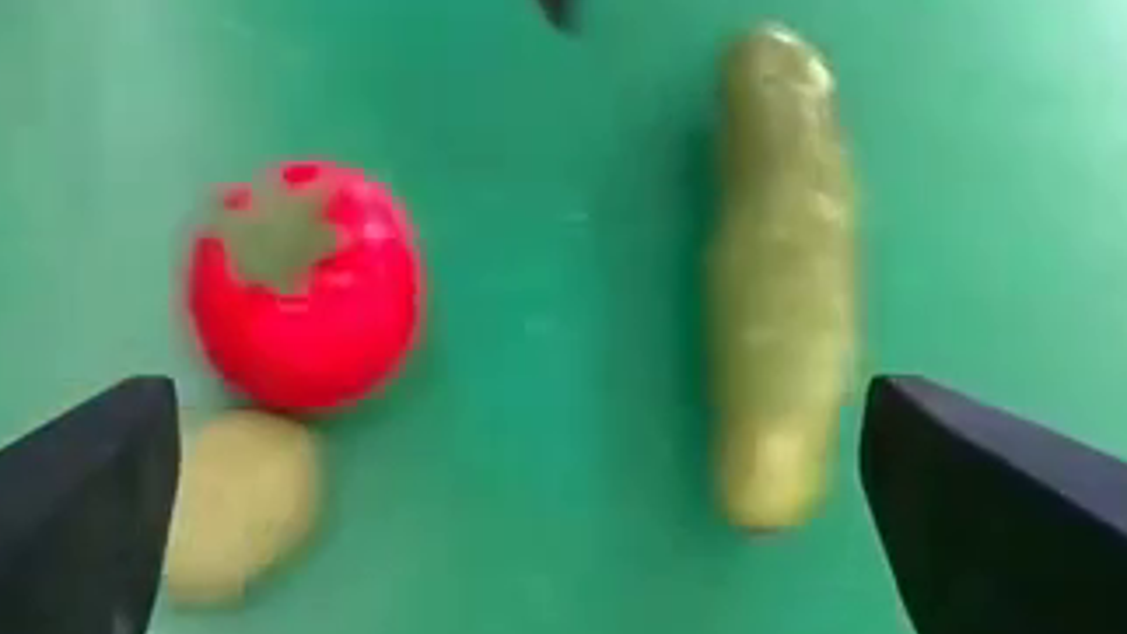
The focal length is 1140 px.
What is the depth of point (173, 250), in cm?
37.6
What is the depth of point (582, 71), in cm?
41.7
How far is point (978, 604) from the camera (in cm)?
8.9
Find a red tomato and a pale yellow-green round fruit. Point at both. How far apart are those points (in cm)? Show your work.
Red tomato: pixel (302, 292), depth ≈ 30.2 cm
Pale yellow-green round fruit: pixel (250, 492), depth ≈ 30.2 cm
Offset in the image plane ≈ 5.5 cm
Depth offset = 30.2 − 30.2 = 0.0 cm
Distance = √(offset in the image plane² + depth offset²) = √(5.5² + 0.0²) = 5.5 cm
